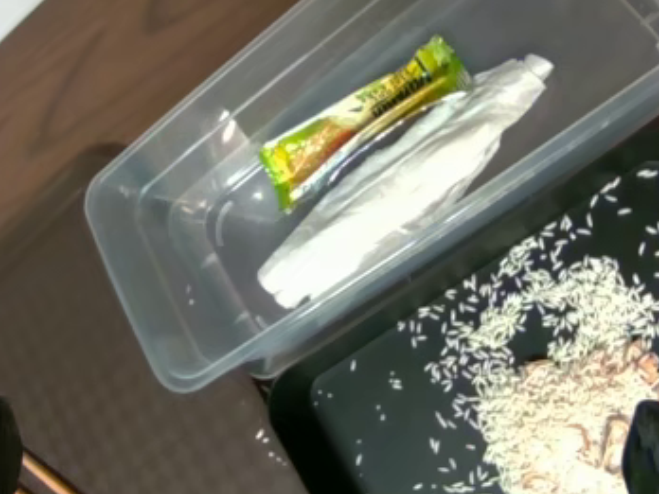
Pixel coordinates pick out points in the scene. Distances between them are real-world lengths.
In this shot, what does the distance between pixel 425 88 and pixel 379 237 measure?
0.294 feet

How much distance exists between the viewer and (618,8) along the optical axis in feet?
1.090

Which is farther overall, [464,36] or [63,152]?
[63,152]

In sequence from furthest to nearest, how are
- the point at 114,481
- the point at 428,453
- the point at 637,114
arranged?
the point at 114,481, the point at 428,453, the point at 637,114

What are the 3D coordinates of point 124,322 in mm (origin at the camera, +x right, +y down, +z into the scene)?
(-147, 54, 439)

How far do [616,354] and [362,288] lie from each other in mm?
136

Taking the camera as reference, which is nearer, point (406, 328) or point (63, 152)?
point (406, 328)

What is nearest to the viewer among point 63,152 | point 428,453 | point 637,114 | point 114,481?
point 637,114

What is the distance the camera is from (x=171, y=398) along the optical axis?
421 mm

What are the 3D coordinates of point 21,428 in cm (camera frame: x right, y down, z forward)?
(-23.5, 13.9, 46.6)

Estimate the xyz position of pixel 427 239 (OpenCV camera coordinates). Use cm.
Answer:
(5.0, -0.4, 31.6)

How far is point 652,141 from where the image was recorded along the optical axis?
325mm

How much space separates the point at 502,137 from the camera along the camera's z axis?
348mm

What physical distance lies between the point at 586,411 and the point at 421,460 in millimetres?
95

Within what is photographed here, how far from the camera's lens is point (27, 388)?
0.467m

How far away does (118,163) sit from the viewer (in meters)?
0.332

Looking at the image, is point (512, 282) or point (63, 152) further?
point (63, 152)

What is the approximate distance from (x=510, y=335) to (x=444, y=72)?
0.153 m

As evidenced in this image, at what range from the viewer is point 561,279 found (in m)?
0.338

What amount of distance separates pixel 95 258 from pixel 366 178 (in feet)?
0.727

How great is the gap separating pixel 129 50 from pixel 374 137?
21.9 centimetres

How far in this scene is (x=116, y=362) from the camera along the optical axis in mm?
439

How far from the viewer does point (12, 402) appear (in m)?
0.472
